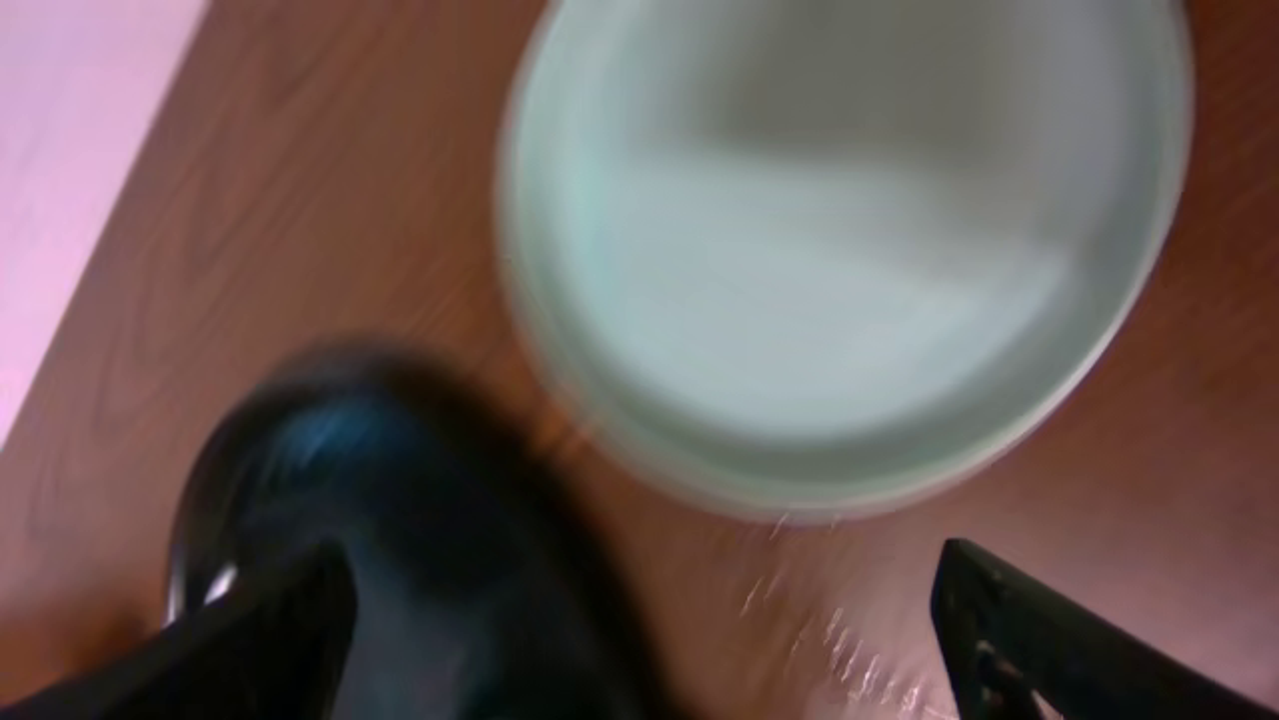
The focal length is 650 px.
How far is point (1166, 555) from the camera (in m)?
0.159
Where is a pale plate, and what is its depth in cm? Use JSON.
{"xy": [850, 239], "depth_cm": 19.2}
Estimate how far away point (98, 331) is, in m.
0.480
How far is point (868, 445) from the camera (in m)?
0.189
